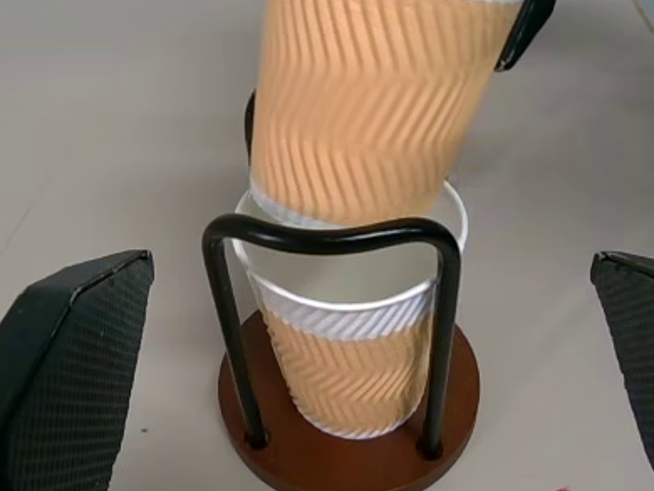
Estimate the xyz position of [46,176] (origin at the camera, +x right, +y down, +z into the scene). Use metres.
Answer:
(-0.167, -0.041, 0.386)

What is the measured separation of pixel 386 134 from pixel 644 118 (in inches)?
11.78

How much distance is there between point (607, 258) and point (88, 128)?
1.267 ft

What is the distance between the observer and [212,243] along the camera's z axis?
0.570ft

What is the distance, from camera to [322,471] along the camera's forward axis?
234 mm

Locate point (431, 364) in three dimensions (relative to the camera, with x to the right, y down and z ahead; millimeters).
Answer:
(31, 36, 203)

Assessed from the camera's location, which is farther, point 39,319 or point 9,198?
point 9,198

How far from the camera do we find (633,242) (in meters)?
0.323

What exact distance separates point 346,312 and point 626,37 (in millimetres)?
398

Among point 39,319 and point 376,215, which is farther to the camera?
point 376,215

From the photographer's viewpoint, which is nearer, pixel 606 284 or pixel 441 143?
pixel 606 284

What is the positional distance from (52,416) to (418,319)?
0.131 meters

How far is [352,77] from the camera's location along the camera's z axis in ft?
0.500

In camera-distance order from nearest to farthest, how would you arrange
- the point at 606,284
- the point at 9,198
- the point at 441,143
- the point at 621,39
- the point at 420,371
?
the point at 606,284 < the point at 441,143 < the point at 420,371 < the point at 9,198 < the point at 621,39

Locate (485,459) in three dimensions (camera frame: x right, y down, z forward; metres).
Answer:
(0.057, 0.078, 0.245)

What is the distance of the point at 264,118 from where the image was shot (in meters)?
0.175

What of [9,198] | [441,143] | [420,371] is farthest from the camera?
[9,198]

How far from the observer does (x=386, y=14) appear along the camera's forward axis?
142mm

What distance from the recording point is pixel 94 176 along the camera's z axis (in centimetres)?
38.3

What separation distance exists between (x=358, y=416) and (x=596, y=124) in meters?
0.262

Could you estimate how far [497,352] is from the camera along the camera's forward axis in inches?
10.98

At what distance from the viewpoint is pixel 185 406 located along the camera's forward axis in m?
0.265

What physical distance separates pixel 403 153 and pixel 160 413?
0.158 metres
